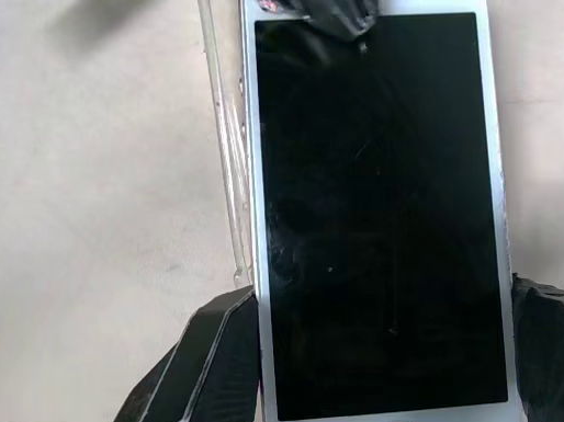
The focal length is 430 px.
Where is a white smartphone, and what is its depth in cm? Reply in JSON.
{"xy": [380, 218], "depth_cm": 9.0}
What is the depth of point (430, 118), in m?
0.09
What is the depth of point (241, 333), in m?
0.08
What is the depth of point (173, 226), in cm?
11.1
